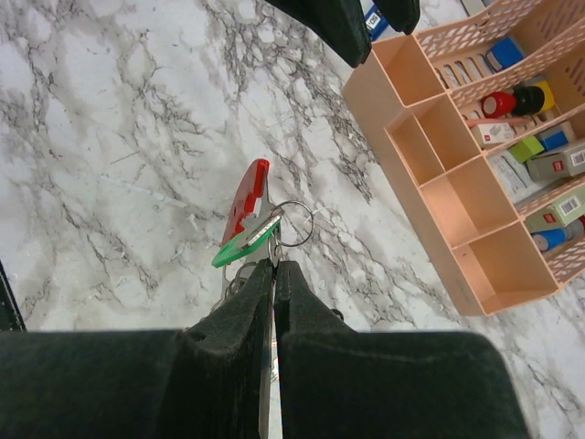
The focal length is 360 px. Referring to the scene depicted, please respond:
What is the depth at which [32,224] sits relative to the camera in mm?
347

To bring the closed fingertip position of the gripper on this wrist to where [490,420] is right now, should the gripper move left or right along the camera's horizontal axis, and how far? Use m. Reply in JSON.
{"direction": "right", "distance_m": 0.023}

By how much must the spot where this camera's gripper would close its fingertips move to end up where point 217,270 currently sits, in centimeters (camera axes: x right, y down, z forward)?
(-7.4, 3.3, 22.9)

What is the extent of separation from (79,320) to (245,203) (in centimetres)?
24.4

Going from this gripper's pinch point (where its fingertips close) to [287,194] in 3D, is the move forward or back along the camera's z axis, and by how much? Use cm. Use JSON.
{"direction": "forward", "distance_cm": 27.0}

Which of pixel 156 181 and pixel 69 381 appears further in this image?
pixel 156 181

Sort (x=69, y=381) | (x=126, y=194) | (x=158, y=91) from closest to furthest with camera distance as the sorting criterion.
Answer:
(x=69, y=381) < (x=126, y=194) < (x=158, y=91)

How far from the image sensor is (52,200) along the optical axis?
357 mm

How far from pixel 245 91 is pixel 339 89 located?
0.412 feet

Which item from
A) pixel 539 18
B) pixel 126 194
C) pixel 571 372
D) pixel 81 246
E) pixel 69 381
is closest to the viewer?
pixel 69 381

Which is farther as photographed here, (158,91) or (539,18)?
(539,18)

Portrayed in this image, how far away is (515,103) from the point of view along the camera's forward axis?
0.503 metres

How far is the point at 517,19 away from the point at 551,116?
0.153m

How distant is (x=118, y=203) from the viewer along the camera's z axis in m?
0.371

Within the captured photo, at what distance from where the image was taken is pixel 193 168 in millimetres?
400

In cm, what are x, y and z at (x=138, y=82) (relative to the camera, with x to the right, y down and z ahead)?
(-17.9, -15.9, 41.0)

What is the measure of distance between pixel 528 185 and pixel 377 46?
0.932 feet

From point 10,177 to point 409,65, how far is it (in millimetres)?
451

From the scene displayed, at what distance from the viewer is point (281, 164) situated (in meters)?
0.427

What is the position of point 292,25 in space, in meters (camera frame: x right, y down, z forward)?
(-0.003, -0.264, 0.482)

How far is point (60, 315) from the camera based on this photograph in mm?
334

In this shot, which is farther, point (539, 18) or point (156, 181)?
point (539, 18)

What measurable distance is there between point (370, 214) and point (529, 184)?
23.9cm

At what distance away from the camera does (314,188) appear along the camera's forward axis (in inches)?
16.90

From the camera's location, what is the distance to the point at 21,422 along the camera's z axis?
1.15 inches

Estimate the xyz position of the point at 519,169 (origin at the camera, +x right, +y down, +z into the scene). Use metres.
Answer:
(0.312, -0.071, 0.494)

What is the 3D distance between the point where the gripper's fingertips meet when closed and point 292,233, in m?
0.260
